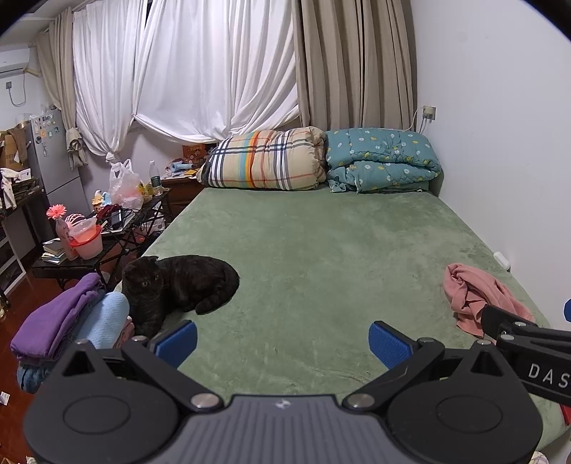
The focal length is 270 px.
the point at (73,132) distance from lens: 1724 mm.
the point at (73,132) distance from the point at (126,170): 1497 mm.
the point at (126,170) depth from viewpoint: 1180 mm.
distance camera to the point at (402,53): 1276 mm.
the point at (296,389) z-depth: 475 mm.
